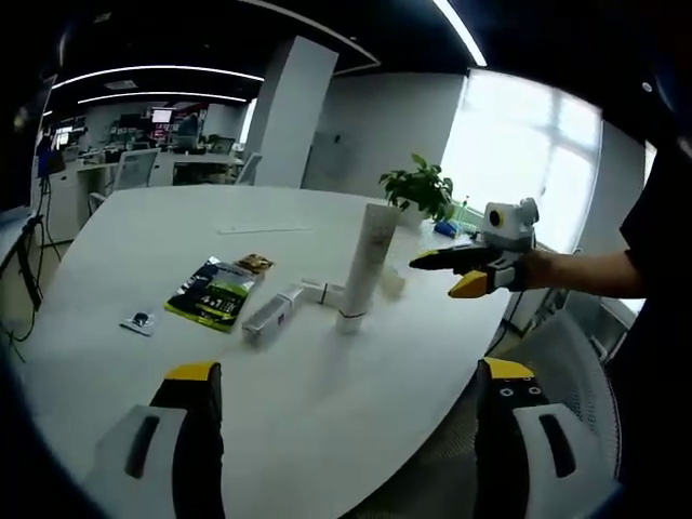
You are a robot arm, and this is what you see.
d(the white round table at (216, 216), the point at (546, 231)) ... 260.1 cm
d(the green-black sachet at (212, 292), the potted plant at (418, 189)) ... 95.3 cm
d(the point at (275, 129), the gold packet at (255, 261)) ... 275.0 cm
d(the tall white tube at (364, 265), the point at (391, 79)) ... 350.0 cm
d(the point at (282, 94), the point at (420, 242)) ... 269.5 cm
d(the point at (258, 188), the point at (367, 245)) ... 96.3 cm
